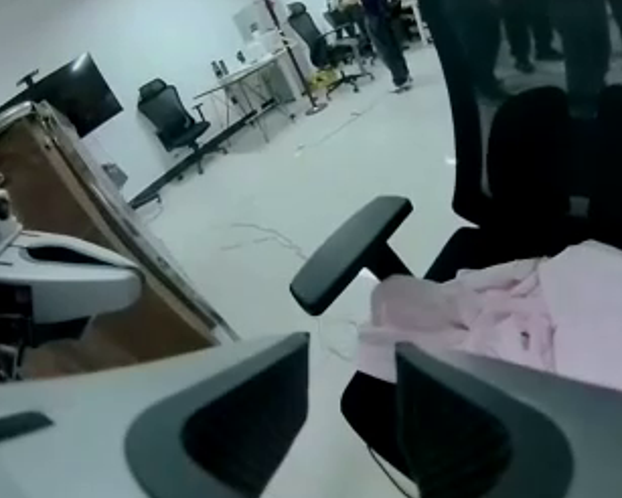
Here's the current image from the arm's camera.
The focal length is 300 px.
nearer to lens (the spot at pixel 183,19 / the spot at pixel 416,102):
spot at pixel 416,102
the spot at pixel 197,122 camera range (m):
3.58
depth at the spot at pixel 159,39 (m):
3.02
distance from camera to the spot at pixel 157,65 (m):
3.12
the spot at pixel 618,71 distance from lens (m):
0.24
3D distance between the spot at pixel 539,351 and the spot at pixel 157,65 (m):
4.21
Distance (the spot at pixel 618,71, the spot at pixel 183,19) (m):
4.42
